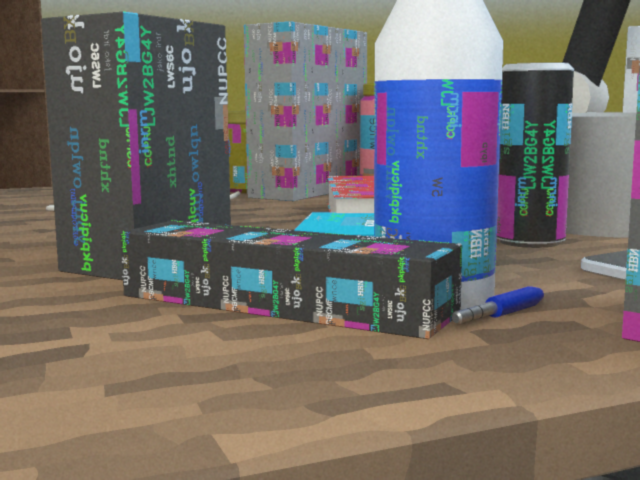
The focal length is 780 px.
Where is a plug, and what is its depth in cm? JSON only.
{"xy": [501, 305], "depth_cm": 38.9}
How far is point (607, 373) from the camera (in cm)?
31.3
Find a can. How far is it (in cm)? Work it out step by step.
Pixel: (534, 154)
Opposite edges: (532, 247), (538, 63)
Size in pixels = √((538 - 532)² + (247 - 63)²) = 184 px
True size ≈ 13.2 cm
Depth = focal length · true size / size in pixels = 780 · 13.2 / 184 = 56.0 cm
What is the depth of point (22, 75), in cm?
172.0
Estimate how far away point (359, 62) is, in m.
0.946
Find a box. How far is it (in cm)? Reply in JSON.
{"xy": [133, 130], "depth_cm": 46.1}
